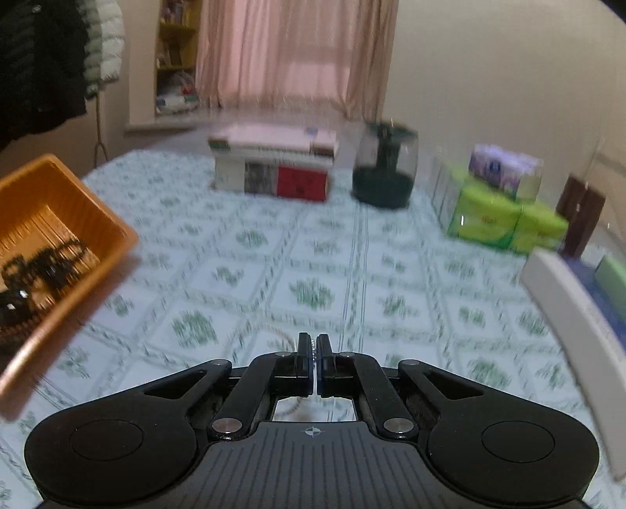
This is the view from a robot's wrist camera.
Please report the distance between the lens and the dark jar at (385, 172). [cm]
52.0 cm.
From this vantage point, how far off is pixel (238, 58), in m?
1.657 m.
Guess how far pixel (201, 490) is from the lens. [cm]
3.6 cm.
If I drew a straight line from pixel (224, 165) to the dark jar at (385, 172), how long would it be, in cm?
30.5 cm.
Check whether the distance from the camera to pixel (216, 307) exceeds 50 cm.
Nope.
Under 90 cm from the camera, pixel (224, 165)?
Yep.
